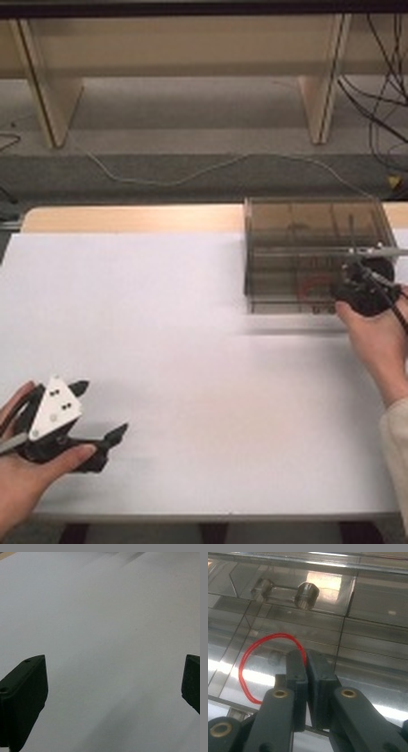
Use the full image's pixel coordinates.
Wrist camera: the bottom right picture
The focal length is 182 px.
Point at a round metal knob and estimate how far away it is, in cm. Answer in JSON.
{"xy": [306, 593], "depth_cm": 9.5}
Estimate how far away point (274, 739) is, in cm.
5.0
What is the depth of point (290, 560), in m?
0.09
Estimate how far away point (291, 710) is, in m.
0.06
